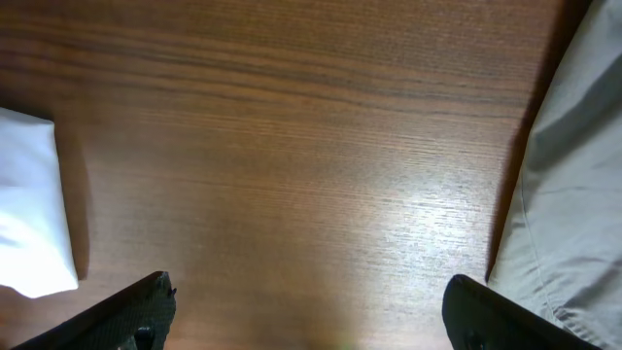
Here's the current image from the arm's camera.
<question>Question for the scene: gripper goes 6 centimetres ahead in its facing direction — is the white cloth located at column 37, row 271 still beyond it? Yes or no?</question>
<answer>yes</answer>
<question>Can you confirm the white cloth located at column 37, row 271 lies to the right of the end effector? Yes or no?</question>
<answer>no</answer>
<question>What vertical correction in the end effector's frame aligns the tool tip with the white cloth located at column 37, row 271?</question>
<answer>11.3 centimetres down</answer>
